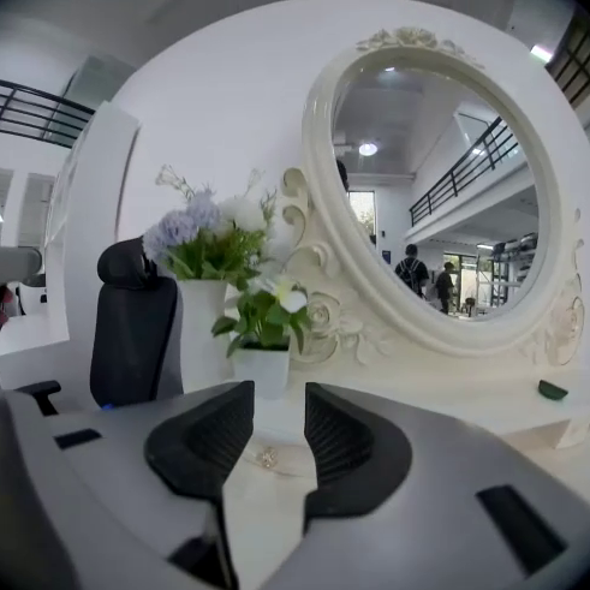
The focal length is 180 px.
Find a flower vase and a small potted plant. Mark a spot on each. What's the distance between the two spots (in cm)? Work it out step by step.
Flower vase: pixel (267, 368), depth ≈ 19.4 cm
Small potted plant: pixel (273, 314), depth ≈ 17.3 cm
Gap across the image ≈ 6.4 cm
Depth gap = 19.4 - 17.3 = 2.1 cm
Distance = √(gap across the image² + depth gap²) = √(6.4² + 2.1²) = 6.7 cm
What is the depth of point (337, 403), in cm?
7.9
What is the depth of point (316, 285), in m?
0.263
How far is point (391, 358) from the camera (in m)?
0.236
